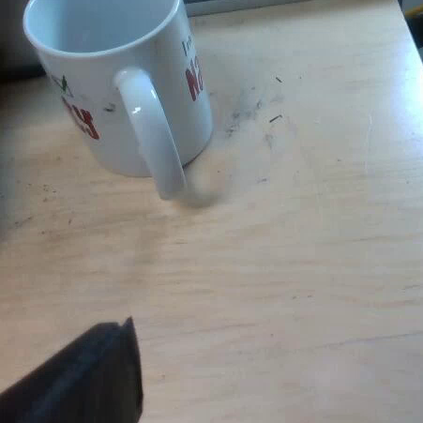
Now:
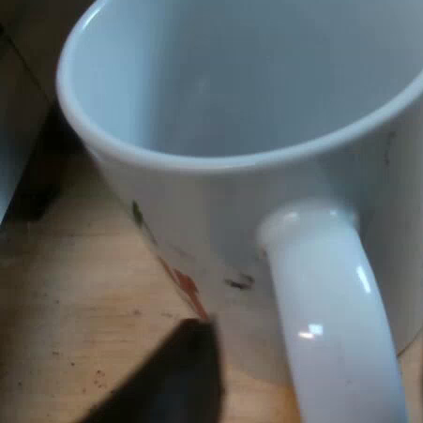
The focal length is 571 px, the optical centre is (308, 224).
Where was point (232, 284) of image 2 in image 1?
[106, 110]
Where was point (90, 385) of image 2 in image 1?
[41, 191]
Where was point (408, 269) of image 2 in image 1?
[184, 106]
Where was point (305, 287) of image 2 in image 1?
[131, 93]
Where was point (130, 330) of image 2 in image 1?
[57, 166]
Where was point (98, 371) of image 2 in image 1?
[44, 185]
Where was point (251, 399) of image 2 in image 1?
[126, 184]
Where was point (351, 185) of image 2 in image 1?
[145, 61]
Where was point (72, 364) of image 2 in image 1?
[29, 184]
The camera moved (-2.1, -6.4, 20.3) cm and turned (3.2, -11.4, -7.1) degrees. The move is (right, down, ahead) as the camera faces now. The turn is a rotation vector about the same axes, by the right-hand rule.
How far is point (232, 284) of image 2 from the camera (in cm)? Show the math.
Match in image 1: (106, 110)
Lens distortion: small
With the camera's turn undone = (106, 110) rotated by (-3.2, 11.4, 7.1) degrees = (241, 131)
Shift in y = 131 − 284 = -153 px
Pixels from centre = 131 − 224 = -93 px
Depth = (focal length × move down − pixels from centre × move ahead) ÷ shift = (571 × (-6.4) − (-93) × 20.3) ÷ (-153) = (-3654.4 − (-1887.9)) ÷ (-153) = -1766.5 ÷ (-153) = 11.5 cm
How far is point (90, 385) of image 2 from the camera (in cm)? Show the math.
Match in image 1: (41, 191)
Lens distortion: small
With the camera's turn undone = (41, 191) rotated by (-3.2, 11.4, 7.1) degrees = (173, 200)
Shift in y = 200 − 385 = -185 px
Pixels from centre = 200 − 224 = -24 px
Depth = (focal length × move down − pixels from centre × move ahead) ÷ shift = (571 × (-6.4) − (-24) × 20.3) ÷ (-185) = (-3654.4 − (-487.2)) ÷ (-185) = -3167.2 ÷ (-185) = 17.1 cm
